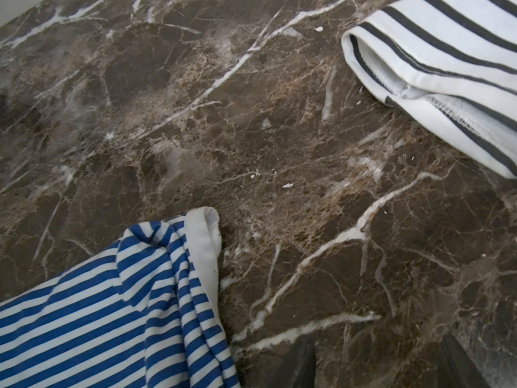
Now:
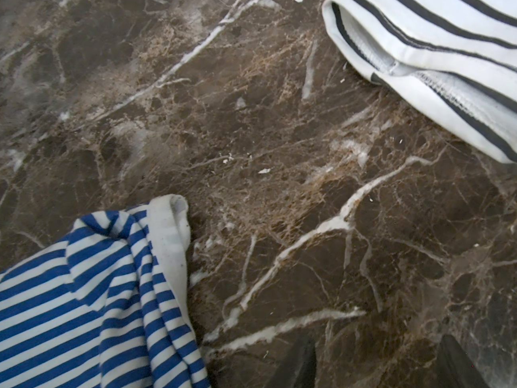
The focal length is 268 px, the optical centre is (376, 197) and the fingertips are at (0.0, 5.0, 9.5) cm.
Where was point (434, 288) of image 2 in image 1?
[444, 294]
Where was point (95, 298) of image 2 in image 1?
[139, 300]
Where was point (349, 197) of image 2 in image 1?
[365, 209]
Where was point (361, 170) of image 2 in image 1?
[376, 185]
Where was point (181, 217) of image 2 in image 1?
[214, 228]
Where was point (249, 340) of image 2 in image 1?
[274, 341]
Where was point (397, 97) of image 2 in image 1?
[409, 118]
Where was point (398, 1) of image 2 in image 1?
[410, 31]
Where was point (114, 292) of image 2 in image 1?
[155, 295]
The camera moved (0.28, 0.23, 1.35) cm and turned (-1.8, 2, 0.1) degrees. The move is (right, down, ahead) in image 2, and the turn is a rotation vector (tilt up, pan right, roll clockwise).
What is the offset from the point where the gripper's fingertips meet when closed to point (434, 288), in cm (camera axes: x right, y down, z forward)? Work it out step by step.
In image 1: (444, 294)
Lens distortion: small
Without the rotation = (444, 294) rotated by (1.8, -2, -0.1) degrees = (434, 284)
Disparity in y = 284 − 288 = -4 px, too small to triangulate
Estimated depth ≈ 13.8 cm
Right of the camera ≈ 3.0 cm
Down from the camera ≈ 4.4 cm
From the fingertips = (right, down, depth) − fingertips = (3.0, 4.4, 13.8) − (0.0, 5.0, 9.5) = (3.0, -0.6, 4.3) cm
Between the fingers? no
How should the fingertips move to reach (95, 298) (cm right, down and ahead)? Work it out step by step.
In image 1: (139, 300)
Lens distortion: small
Without the rotation = (139, 300) rotated by (1.8, -2, -0.1) degrees = (125, 294)
Disparity in x = 125 − 95 = 30 px
Pixels from centre = 125 − 376 = -251 px
Depth = (focal length × move right − pixels from centre × move ahead) / disparity = (268 × 0.28 − (-251) × 1.35) / 30 = (75.04 − (-338.85)) / 30 = 413.89 / 30 = 13.8 cm
Right of the camera ≈ -14.5 cm
Down from the camera ≈ 4.9 cm
From the fingertips = (right, down, depth) − fingertips = (-14.5, 4.9, 13.8) − (0.0, 5.0, 9.5) = (-14.5, -0.1, 4.3) cm
Between the fingers? no
